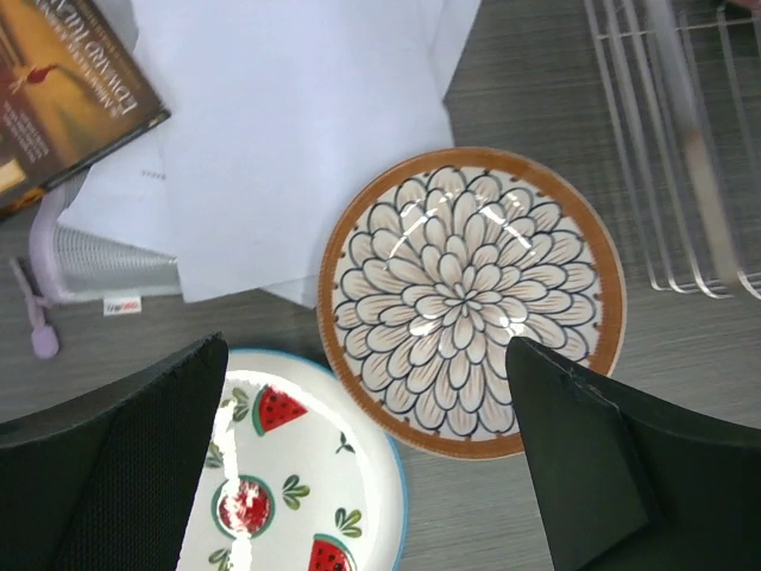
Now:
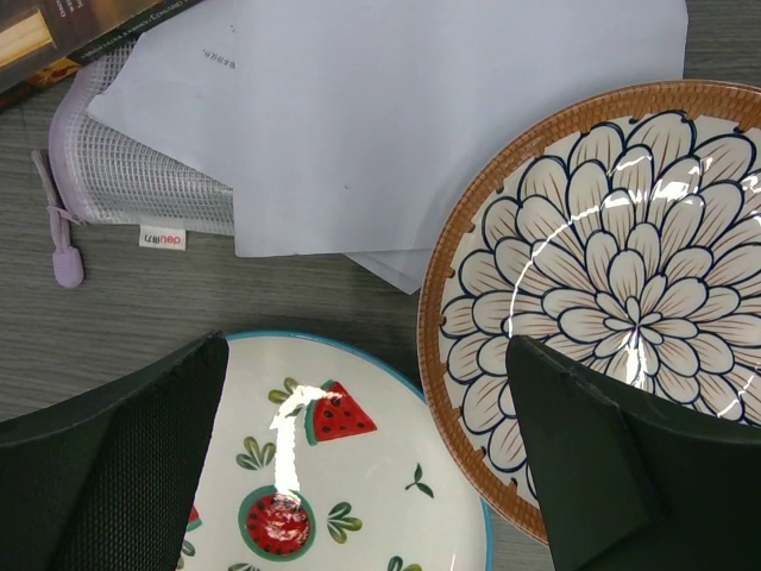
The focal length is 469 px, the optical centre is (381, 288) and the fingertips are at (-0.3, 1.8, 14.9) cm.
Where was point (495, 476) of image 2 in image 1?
[392, 416]
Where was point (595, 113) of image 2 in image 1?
[402, 173]
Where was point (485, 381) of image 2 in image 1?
[375, 356]
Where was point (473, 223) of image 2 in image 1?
[343, 251]
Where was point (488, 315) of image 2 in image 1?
[368, 312]
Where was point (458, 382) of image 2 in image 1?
[355, 359]
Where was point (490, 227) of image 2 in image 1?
[356, 253]
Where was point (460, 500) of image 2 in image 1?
[374, 446]
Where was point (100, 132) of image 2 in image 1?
[69, 235]
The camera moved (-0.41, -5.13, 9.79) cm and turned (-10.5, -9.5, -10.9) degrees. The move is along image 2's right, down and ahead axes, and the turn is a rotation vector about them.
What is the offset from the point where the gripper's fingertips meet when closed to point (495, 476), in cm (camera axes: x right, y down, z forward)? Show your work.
Same point in image 1: (392, 416)
Lens distortion: small
Without the rotation = (392, 416) rotated by (10.5, 9.5, 10.9) degrees = (453, 336)
Shift in y = 336 − 476 = -140 px
Pixels from centre = 336 − 288 = 48 px
Depth = (focal length × move down − pixels from centre × move ahead) ÷ shift = (469 × (-5.13) − 48 × 9.79) ÷ (-140) = (-2405.97 − 469.92) ÷ (-140) = -2875.89 ÷ (-140) = 20.5 cm
Right of the camera = (x − centre x) × depth ÷ focal length = (495 − 381) × 20.5 ÷ 469 = 5.0 cm
Down from the camera = (y − centre y) × depth ÷ focal length = (476 − 288) × 20.5 ÷ 469 = 8.2 cm
Offset = (right, down, depth) − fingertips = (5.0, 8.2, 20.5) − (-0.3, 1.8, 14.9) = (5.3, 6.4, 5.6) cm
Between the fingers? no
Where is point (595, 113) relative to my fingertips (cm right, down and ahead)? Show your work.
Same point in image 1: (402, 173)
Lens distortion: small
Without the rotation = (402, 173) rotated by (10.5, 9.5, 10.9) degrees = (517, 87)
Shift in x = 517 − 595 = -78 px
Pixels from centre = 517 − 381 = 136 px
Depth = (focal length × move right − pixels from centre × move ahead) ÷ shift = (469 × (-0.41) − 136 × 9.79) ÷ (-78) = (-192.29 − 1331.44) ÷ (-78) = -1523.73 ÷ (-78) = 19.5 cm
Right of the camera = (x − centre x) × depth ÷ focal length = (595 − 381) × 19.5 ÷ 469 = 8.9 cm
Down from the camera = (y − centre y) × depth ÷ focal length = (113 − 288) × 19.5 ÷ 469 = -7.3 cm
Offset = (right, down, depth) − fingertips = (8.9, -7.3, 19.5) − (-0.3, 1.8, 14.9) = (9.2, -9.1, 4.6) cm
Between the fingers? no
